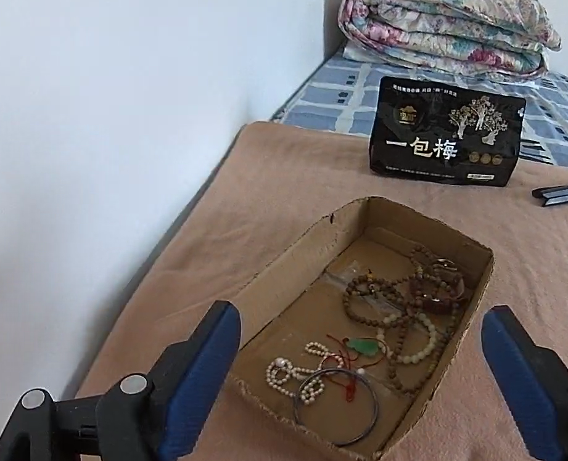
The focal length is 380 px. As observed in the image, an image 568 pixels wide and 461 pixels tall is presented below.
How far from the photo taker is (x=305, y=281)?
1.294ft

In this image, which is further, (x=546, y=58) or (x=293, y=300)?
(x=546, y=58)

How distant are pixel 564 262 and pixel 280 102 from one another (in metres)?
0.680

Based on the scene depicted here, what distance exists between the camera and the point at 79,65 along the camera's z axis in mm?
284

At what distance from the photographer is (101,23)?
290 mm

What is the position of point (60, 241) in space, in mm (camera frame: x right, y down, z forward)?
(-210, 13, 310)

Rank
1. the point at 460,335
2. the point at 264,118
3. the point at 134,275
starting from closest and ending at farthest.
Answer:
the point at 460,335 → the point at 134,275 → the point at 264,118

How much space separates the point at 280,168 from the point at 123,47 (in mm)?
320

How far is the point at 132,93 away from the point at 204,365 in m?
0.359

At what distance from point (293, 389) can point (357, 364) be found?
0.063 meters

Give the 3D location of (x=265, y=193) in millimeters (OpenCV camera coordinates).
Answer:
(-27, -53, 542)

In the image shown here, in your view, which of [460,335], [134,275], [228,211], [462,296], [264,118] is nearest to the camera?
[460,335]

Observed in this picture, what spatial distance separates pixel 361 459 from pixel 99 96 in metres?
0.372

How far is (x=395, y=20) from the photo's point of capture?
1.015 meters

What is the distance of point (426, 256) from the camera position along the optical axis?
38.9cm

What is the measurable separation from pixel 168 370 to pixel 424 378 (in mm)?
277

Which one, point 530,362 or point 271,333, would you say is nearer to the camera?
point 530,362

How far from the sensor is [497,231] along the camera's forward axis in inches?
18.14

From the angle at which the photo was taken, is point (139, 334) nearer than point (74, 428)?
No

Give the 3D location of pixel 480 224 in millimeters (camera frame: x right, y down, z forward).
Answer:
(269, -7, 475)

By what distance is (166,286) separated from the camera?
0.408m

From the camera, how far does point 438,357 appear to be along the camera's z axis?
1.044 feet

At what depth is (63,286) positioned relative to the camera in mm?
319
